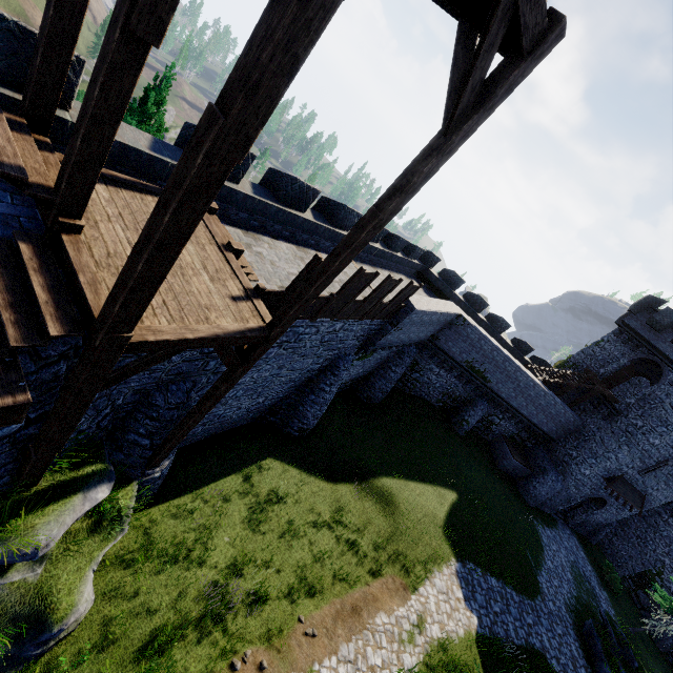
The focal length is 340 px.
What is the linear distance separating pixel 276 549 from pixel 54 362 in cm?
990

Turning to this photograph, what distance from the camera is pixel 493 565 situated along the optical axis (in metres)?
17.9

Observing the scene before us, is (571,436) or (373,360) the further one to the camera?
(571,436)

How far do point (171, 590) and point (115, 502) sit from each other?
285cm

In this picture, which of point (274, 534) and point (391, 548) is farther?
point (391, 548)

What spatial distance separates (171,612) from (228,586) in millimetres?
1720

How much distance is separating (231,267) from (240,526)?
9.50 m

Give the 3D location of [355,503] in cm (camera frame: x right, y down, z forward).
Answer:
(94, 806, 1628)

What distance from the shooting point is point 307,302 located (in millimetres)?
6250

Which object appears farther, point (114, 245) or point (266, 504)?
point (266, 504)

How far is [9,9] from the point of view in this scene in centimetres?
5903

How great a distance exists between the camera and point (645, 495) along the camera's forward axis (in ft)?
90.9

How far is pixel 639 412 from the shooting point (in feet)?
82.4

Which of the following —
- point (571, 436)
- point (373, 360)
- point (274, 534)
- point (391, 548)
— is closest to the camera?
point (274, 534)

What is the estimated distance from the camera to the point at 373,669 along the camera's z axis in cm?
1021

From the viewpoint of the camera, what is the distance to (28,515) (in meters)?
6.00

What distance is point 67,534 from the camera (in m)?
7.46

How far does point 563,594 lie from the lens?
69.0 ft

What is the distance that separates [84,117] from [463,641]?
1899cm

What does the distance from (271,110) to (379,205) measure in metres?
2.67

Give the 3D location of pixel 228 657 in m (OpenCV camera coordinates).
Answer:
(-2.66, 7.93, 8.30)

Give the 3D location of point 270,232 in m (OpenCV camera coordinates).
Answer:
(-2.23, -3.51, 11.40)

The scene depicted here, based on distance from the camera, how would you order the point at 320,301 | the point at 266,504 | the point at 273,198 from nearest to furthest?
the point at 320,301, the point at 273,198, the point at 266,504
